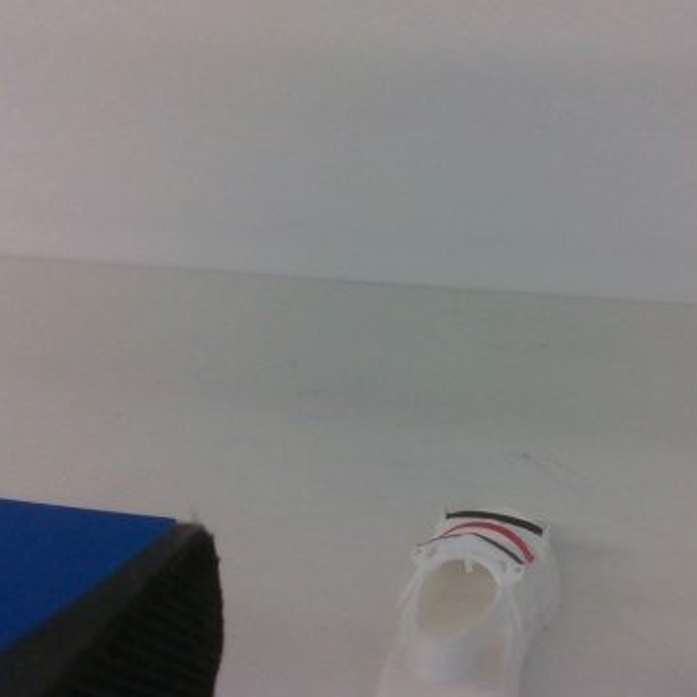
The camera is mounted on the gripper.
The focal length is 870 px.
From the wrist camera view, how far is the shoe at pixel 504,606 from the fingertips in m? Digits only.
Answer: 0.188
